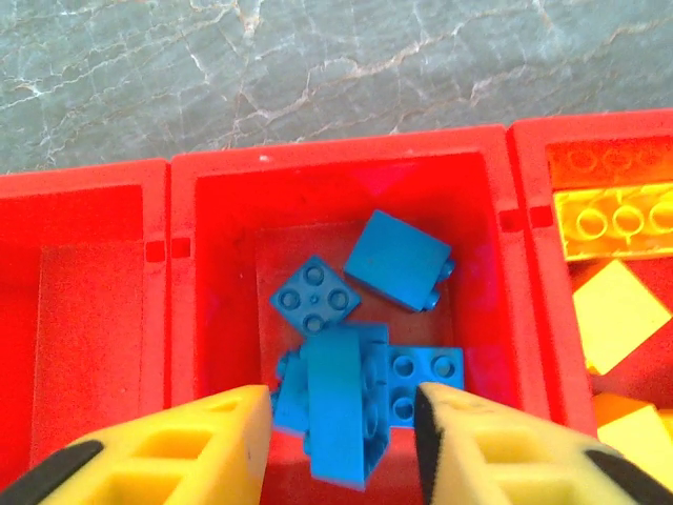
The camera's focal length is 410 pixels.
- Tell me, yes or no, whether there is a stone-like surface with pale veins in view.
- Yes, a grey-green surface with pale veins is visible.
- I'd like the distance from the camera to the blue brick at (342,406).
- From where the picture was taken, the blue brick at (342,406) is about 136 mm away.
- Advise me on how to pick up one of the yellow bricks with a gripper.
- Grip it by two opposite flat sides and lift it straight up so it clears the walls of the bin.
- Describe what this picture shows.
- A gripper with yellow fingers is over a red bin holding blue toy bricks, with an empty-looking red bin on the left, yellow bricks in a red bin on the right, and a grey-green veined surface behind them.
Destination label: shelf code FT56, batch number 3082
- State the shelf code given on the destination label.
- The shelf code is FT56.
